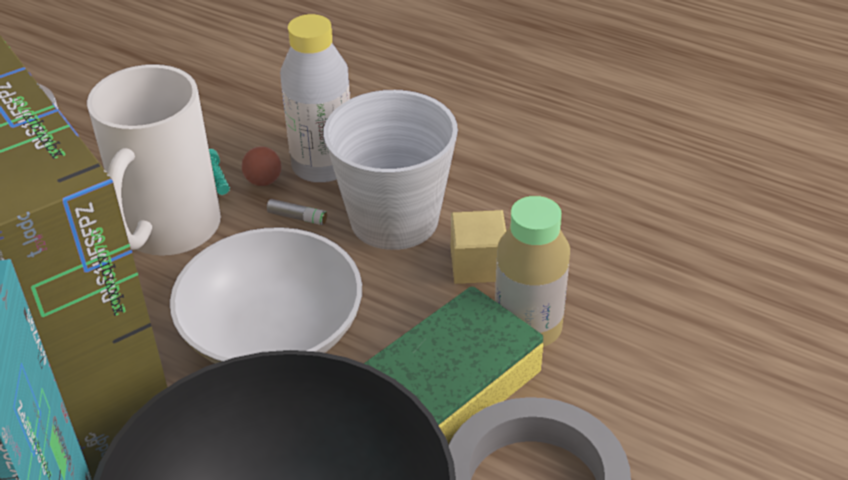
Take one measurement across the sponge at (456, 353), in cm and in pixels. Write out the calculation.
Real size ≈ 6.8 cm
Edge pixels: (427, 317), (496, 402)
Size in the image = √((496 − 427)² + (402 − 317)²) = 109 px
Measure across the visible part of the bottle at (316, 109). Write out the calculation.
Real size ≈ 12.8 cm
Edge pixels: (309, 15), (323, 181)
Size in the image = √((323 − 309)² + (181 − 15)²) = 167 px
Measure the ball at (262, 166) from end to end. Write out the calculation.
Real size ≈ 2.9 cm
Edge pixels: (241, 166), (280, 166)
Size in the image = 280 − 241 = 39 px
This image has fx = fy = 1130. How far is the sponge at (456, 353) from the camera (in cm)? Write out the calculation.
Depth = focal length × real size / size in the image = 1130 × 6.8 / 109 = 70.5 cm
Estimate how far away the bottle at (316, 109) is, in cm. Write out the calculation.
Depth = focal length × real size / size in the image = 1130 × 12.8 / 167 = 86.6 cm
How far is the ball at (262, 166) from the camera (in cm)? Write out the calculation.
Depth = focal length × real size / size in the image = 1130 × 2.9 / 39 = 84.0 cm
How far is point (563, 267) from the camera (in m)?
0.693
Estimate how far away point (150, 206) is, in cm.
76.9
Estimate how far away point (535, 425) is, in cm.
66.7
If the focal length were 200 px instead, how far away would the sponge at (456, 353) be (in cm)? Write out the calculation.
Depth = focal length × real size / size in the image = 200 × 6.8 / 109 = 12.5 cm
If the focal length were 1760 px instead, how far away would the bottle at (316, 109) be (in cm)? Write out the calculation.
Depth = focal length × real size / size in the image = 1760 × 12.8 / 167 = 134.9 cm
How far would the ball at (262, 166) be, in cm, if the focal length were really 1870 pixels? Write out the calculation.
Depth = focal length × real size / size in the image = 1870 × 2.9 / 39 = 139.1 cm
